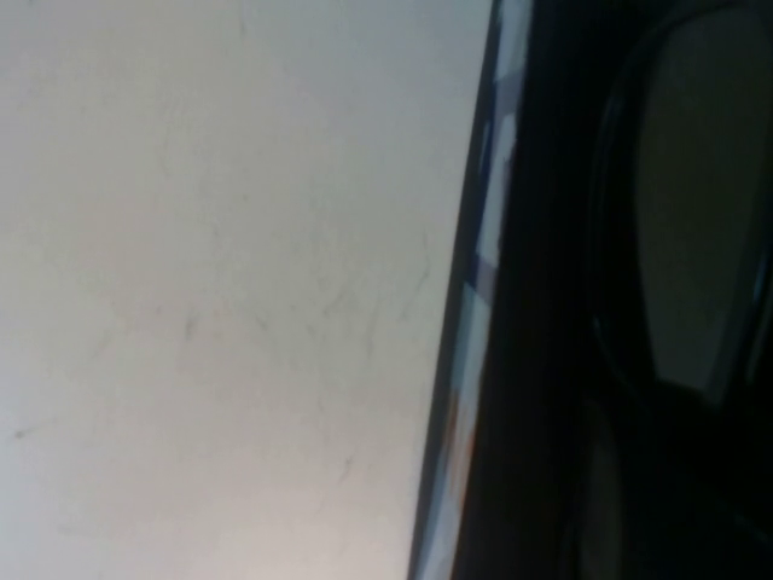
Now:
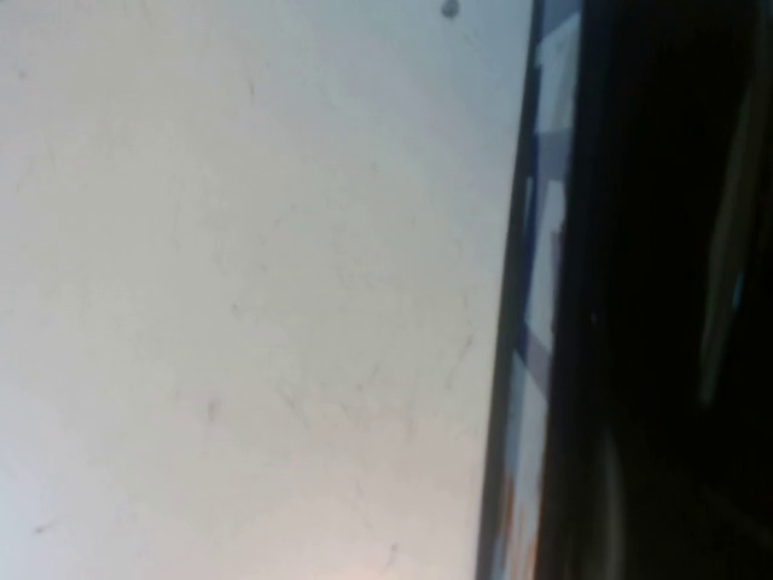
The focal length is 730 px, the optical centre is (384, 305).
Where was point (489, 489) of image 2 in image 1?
[436, 409]
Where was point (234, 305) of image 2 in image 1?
[215, 231]
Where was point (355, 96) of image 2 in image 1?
[333, 47]
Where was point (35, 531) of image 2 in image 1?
[16, 436]
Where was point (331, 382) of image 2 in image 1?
[299, 307]
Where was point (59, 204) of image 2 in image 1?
[57, 130]
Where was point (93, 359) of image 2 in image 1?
[80, 276]
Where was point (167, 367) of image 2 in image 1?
[149, 287]
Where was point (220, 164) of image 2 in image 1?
[208, 102]
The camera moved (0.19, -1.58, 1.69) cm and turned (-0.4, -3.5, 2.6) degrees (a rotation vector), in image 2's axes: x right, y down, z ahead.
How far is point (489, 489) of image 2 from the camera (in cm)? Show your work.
In image 1: (436, 409)
Lens distortion: small
Without the rotation = (436, 409) rotated by (0.4, 3.5, -2.6) degrees = (486, 401)
Disparity in y = 401 - 489 = -88 px
Pixels from centre = 401 - 305 = 96 px
Depth = (focal length × move down - pixels from centre × move ahead) / disparity = (730 × (-1.58) - 96 × 1.69) / (-88) = (-1153.4 - 162.24) / (-88) = -1315.64 / (-88) = 15.0 cm
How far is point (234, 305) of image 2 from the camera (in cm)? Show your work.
In image 1: (215, 231)
Lens distortion: small
Without the rotation = (215, 231) rotated by (0.4, 3.5, -2.6) degrees = (258, 233)
Disparity in y = 233 - 305 = -72 px
Pixels from centre = 233 - 305 = -72 px
Depth = (focal length × move down - pixels from centre × move ahead) / disparity = (730 × (-1.58) - (-72) × 1.69) / (-72) = (-1153.4 - (-121.68)) / (-72) = -1031.72 / (-72) = 14.3 cm
